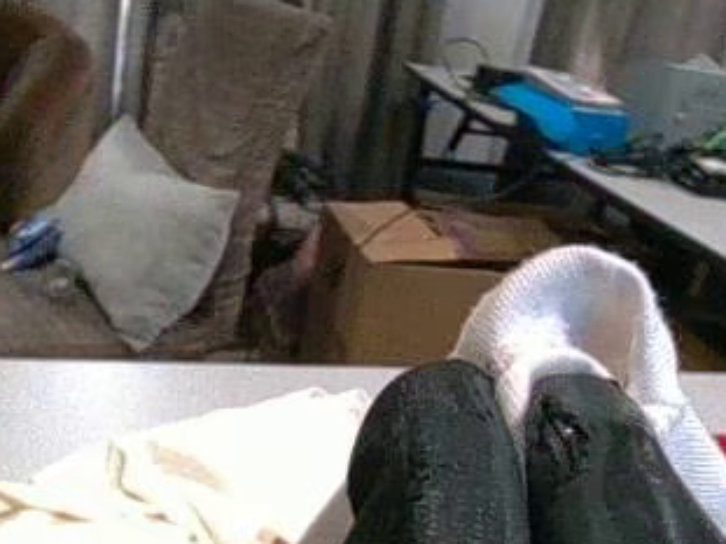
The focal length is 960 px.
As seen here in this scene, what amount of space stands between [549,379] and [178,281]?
1222 millimetres

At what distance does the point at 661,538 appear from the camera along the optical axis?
0.064 metres

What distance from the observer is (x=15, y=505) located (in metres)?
0.465

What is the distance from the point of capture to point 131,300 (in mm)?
1277

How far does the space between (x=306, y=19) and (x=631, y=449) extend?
125.5cm

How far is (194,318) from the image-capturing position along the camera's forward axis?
4.397ft

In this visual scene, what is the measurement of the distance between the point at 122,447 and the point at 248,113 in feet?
2.834

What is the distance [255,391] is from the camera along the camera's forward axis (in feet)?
2.043

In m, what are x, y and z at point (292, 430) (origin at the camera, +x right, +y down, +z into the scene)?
(-0.040, 0.093, 0.550)

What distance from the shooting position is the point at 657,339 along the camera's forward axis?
4.05 inches

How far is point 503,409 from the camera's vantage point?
8.8cm

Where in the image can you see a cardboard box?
(409, 276)

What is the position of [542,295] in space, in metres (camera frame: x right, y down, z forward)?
(0.019, 0.003, 0.101)

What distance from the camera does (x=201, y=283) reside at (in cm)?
130.1

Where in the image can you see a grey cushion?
(138,229)
